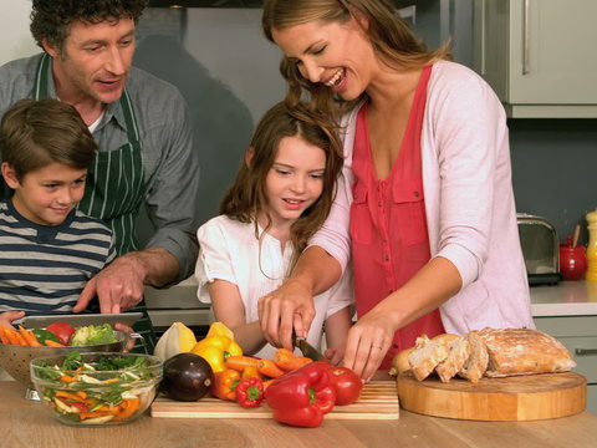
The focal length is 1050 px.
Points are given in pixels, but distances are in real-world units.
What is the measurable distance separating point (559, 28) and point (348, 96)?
5.22ft

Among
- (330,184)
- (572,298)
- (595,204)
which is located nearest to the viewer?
(330,184)

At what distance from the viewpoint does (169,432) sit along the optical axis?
5.15 feet

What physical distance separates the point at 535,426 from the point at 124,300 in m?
1.10

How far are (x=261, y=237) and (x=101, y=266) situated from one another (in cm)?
40

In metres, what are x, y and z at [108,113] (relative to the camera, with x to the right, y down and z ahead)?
(-0.47, -0.27, 2.60)

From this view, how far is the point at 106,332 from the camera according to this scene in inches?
68.6

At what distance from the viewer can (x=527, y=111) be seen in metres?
3.47

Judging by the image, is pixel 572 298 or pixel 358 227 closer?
pixel 358 227

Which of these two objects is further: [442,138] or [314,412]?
[442,138]

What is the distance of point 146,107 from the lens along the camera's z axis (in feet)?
8.74

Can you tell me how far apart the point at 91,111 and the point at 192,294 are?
780 millimetres

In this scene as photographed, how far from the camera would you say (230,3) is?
144 inches

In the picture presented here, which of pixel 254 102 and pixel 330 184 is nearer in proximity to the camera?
pixel 330 184

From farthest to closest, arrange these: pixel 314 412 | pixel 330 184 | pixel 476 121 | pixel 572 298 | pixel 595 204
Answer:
pixel 595 204 → pixel 572 298 → pixel 330 184 → pixel 476 121 → pixel 314 412

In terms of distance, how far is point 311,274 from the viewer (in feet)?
6.88

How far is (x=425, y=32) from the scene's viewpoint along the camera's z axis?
148 inches

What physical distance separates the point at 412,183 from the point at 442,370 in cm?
51

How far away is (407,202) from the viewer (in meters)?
2.10

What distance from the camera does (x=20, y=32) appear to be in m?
3.22

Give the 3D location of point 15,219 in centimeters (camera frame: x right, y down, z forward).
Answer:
(-66, -1, 243)

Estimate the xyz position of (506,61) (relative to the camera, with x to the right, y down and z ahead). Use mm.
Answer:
(677, -527, 3437)

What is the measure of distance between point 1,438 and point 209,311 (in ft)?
5.34
